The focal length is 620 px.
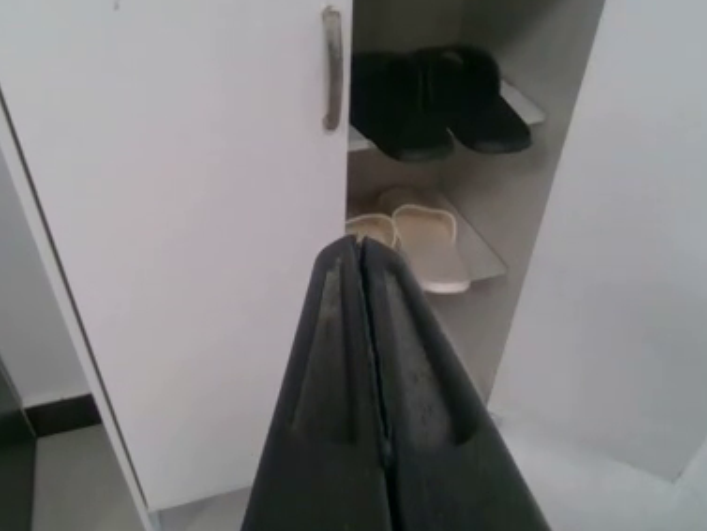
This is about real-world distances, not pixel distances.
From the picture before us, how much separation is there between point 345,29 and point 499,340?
0.411m

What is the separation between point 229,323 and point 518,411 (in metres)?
0.390

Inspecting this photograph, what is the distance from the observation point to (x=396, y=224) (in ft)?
2.306

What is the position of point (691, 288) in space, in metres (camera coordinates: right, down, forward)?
(0.309, 0.021, 0.587)

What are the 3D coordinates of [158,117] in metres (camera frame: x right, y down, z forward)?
(-0.128, -0.097, 0.396)

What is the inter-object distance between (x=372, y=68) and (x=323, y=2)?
0.644 feet

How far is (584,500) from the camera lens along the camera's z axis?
82.2 cm

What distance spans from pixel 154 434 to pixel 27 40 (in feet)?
1.239

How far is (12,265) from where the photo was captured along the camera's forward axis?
677mm

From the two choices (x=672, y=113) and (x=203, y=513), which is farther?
(x=203, y=513)

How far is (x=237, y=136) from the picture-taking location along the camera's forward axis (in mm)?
424

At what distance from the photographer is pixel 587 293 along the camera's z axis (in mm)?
622

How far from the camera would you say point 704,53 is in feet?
1.586

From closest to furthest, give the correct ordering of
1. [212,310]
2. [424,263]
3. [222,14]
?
[222,14]
[212,310]
[424,263]

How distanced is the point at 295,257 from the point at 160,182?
0.424 feet

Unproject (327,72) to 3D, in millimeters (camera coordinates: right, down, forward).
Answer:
(-19, -131, 421)

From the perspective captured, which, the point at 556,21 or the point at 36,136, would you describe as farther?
the point at 556,21

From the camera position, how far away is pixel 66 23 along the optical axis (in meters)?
0.345

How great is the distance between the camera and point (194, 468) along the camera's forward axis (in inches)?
25.00

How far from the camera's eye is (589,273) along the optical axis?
0.609 m

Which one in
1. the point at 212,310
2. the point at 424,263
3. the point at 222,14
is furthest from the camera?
the point at 424,263

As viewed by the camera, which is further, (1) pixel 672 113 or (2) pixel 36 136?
(1) pixel 672 113

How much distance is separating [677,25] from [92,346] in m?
0.516
